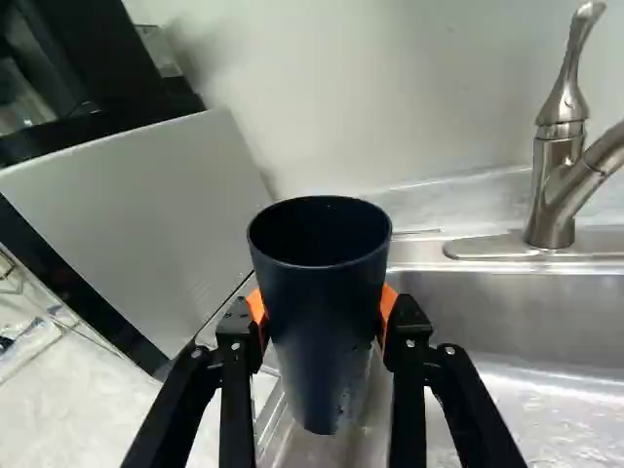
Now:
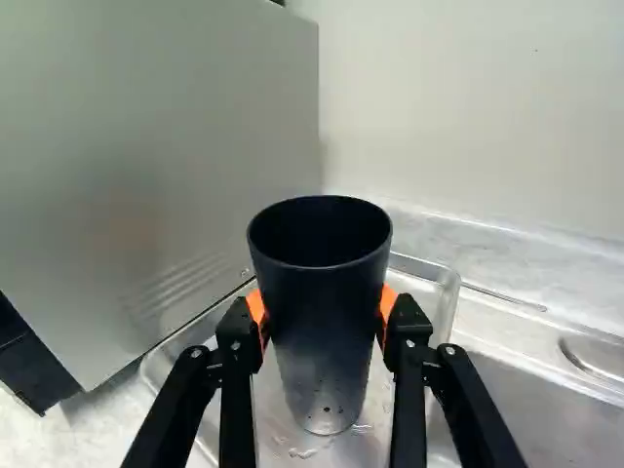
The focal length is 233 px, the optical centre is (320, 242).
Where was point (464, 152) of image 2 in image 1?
[352, 148]
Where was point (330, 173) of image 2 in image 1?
[280, 188]
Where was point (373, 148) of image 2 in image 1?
[299, 163]
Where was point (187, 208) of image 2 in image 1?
[190, 246]
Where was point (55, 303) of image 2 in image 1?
[142, 312]
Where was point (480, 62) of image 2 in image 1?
[334, 92]
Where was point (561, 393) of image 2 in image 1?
[442, 277]
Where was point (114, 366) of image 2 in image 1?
[180, 343]
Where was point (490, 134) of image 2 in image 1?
[361, 131]
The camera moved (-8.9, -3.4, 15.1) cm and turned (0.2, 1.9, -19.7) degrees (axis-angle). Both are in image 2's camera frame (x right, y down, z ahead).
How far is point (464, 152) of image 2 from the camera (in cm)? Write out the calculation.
In image 1: (352, 148)
Lens distortion: small
Without the rotation = (352, 148) rotated by (-0.2, -1.9, 19.7) degrees = (374, 164)
Disparity in x = 374 - 464 = -90 px
Pixels from centre = 374 - 320 = 54 px
Depth = (focal length × move right - pixels from centre × move ahead) / disparity = (233 × (-8.9) - 54 × 15.1) / (-90) = (-2073.7 - 815.4) / (-90) = -2889.1 / (-90) = 32.1 cm
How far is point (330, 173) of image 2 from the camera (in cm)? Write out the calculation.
In image 1: (280, 188)
Lens distortion: small
Without the rotation = (280, 188) rotated by (-0.2, -1.9, 19.7) degrees = (293, 177)
Disparity in x = 293 - 330 = -37 px
Pixels from centre = 293 - 320 = -27 px
Depth = (focal length × move right - pixels from centre × move ahead) / disparity = (233 × (-8.9) - (-27) × 15.1) / (-37) = (-2073.7 - (-407.7)) / (-37) = -1666 / (-37) = 45.0 cm
